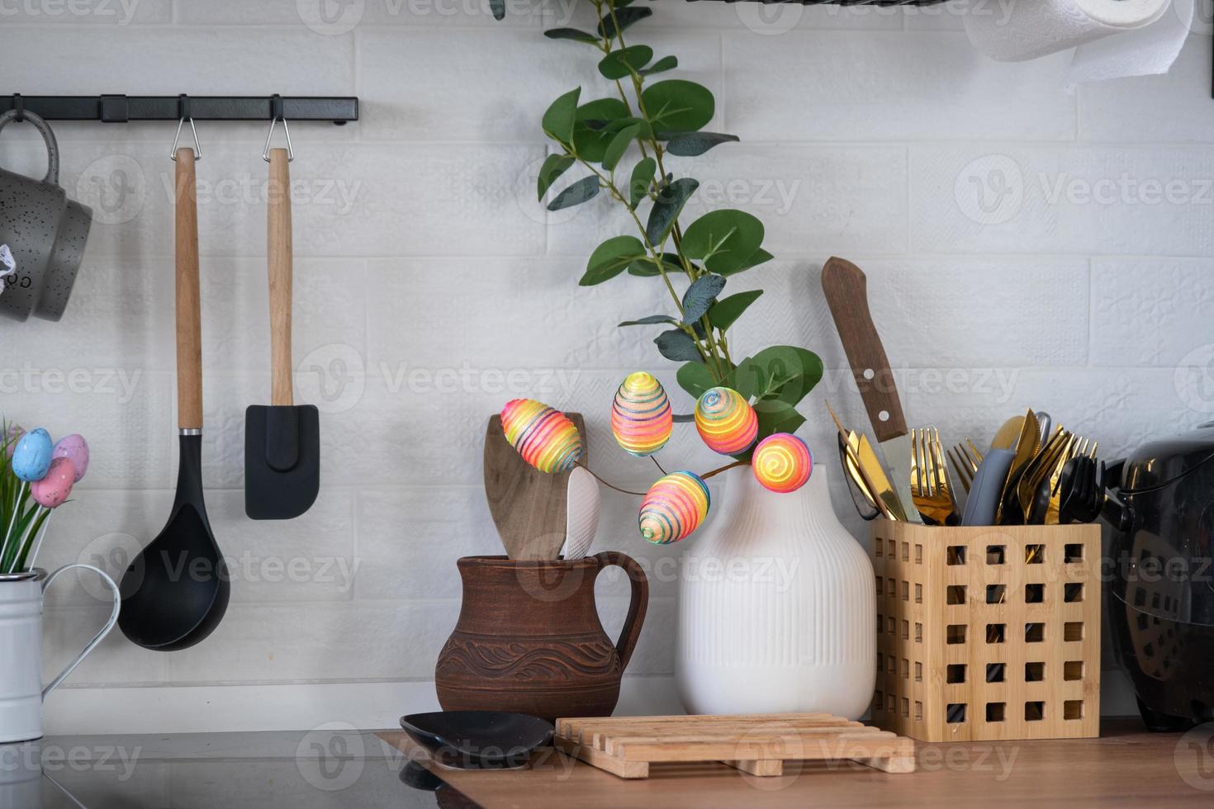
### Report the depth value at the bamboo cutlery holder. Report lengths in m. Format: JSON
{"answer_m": 1.034}

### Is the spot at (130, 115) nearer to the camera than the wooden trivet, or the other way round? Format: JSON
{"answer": "wooden trivet"}

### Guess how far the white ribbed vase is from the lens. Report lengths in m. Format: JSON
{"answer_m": 1.027}

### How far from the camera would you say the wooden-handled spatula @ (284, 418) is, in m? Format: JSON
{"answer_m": 1.074}

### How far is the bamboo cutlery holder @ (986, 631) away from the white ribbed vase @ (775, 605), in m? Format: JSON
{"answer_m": 0.129}

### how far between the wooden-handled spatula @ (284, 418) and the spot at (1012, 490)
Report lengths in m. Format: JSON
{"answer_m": 0.455}

